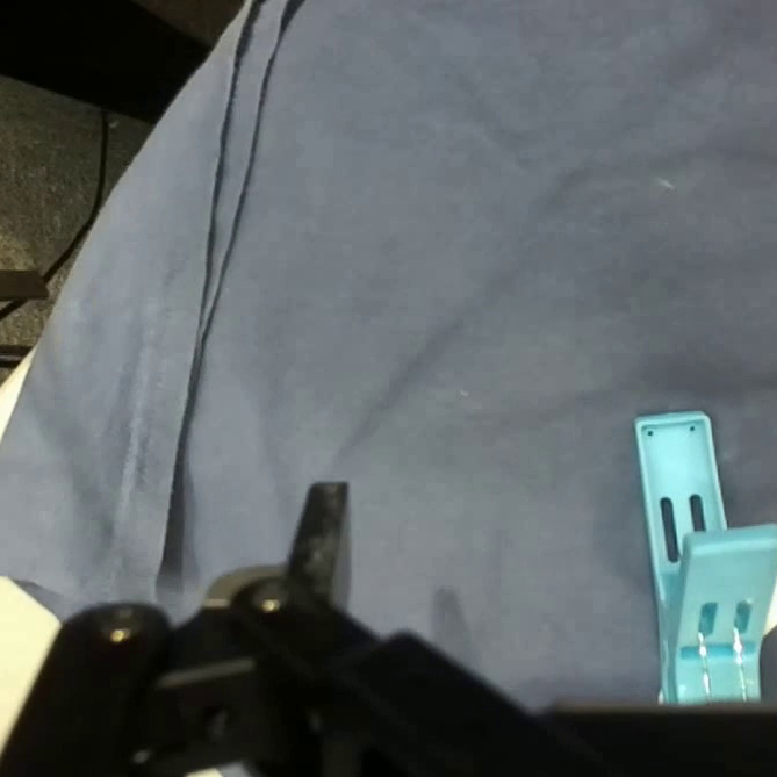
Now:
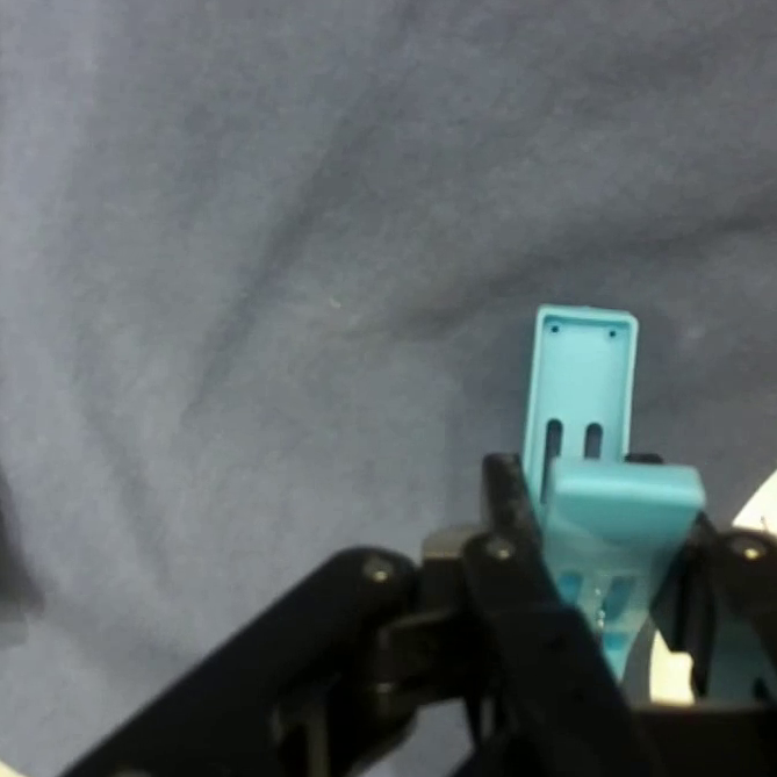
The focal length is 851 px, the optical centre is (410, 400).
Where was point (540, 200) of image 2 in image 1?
[627, 343]
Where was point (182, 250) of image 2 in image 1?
[359, 337]
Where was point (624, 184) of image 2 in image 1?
[690, 341]
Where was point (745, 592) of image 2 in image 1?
on the gripper
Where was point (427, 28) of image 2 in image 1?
[565, 211]
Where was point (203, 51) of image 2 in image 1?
[401, 202]
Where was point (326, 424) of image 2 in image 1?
[442, 479]
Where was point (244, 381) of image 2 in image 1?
[387, 438]
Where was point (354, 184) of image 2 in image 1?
[494, 310]
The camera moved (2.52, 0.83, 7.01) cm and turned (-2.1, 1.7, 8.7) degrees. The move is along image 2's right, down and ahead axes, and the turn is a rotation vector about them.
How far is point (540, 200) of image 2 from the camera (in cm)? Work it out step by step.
Match in image 1: (627, 343)
Lens distortion: small
Corrected for the turn = (627, 343) rotated by (2.1, -1.7, -8.7) degrees = (588, 282)
Parallax in y = 282 - 200 = 82 px
Pixels from centre = 282 - 400 = -118 px
Depth = (focal length * move down - pixels from centre * move ahead) / parallax = (851 * 0.83 - (-118) * 7.01) / 82 = (706.33 - (-827.18)) / 82 = 1533.51 / 82 = 18.7 cm
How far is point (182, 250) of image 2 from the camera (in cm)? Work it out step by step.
Match in image 1: (359, 337)
Lens distortion: small
Corrected for the turn = (359, 337) rotated by (2.1, -1.7, -8.7) degrees = (322, 316)
Parallax in x = 322 - 182 = 140 px
Pixels from centre = 322 - 410 = -88 px
Depth = (focal length * move right - pixels from centre * move ahead) / parallax = (851 * 2.52 - (-88) * 7.01) / 140 = (2144.52 - (-616.88)) / 140 = 2761.4 / 140 = 19.7 cm
